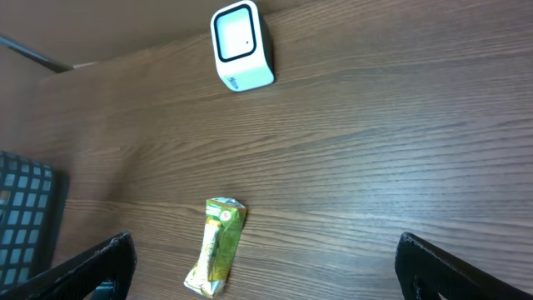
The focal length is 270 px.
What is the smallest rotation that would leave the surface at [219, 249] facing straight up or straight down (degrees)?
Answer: 76 degrees.
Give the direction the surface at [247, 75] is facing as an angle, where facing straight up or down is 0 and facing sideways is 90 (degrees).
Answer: 84 degrees.
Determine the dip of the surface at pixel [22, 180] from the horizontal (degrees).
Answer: 84 degrees.
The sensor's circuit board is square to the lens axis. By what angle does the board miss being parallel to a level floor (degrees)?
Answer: 29 degrees.
